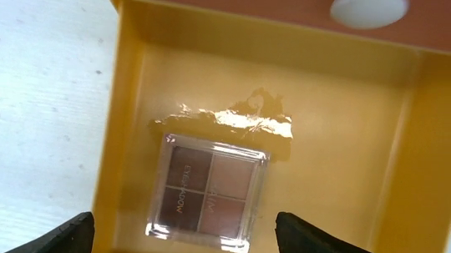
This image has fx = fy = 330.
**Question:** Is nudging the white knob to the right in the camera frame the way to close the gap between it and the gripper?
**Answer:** no

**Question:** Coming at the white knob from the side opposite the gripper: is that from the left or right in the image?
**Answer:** right

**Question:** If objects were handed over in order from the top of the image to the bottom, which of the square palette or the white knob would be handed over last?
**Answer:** the square palette

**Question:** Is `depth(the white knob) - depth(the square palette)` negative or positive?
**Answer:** negative

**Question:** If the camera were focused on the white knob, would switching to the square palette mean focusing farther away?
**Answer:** yes

